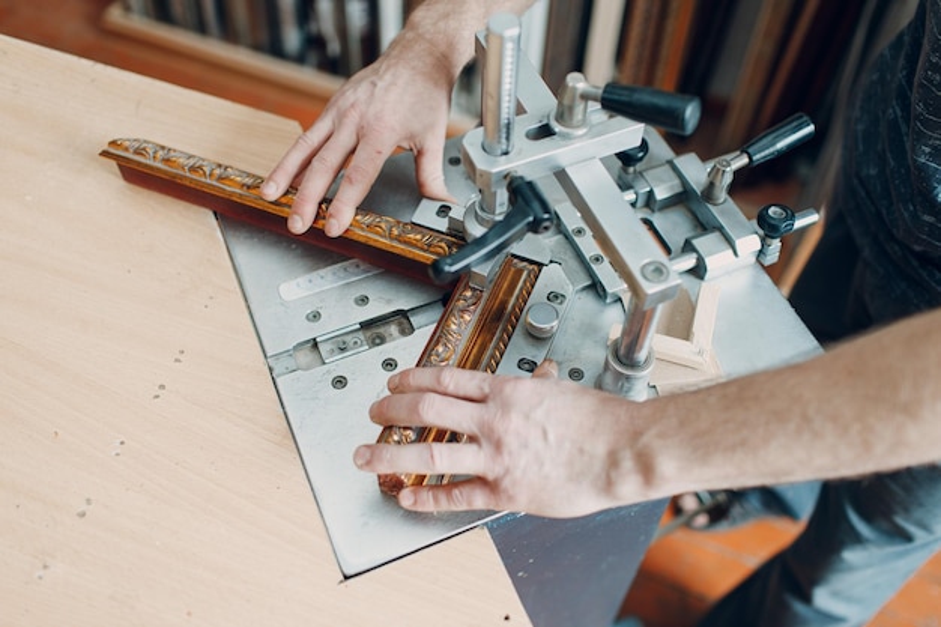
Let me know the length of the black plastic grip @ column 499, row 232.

3.5 in.

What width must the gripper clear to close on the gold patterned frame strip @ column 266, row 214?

1.4 in.

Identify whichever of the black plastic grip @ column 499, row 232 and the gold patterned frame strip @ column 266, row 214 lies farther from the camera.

The gold patterned frame strip.

